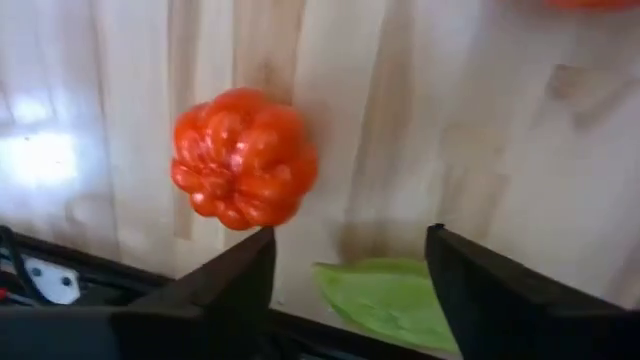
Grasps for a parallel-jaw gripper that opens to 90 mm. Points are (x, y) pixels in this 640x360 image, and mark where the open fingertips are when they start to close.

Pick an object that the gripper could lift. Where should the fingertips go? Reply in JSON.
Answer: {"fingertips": [[202, 91], [296, 219]]}

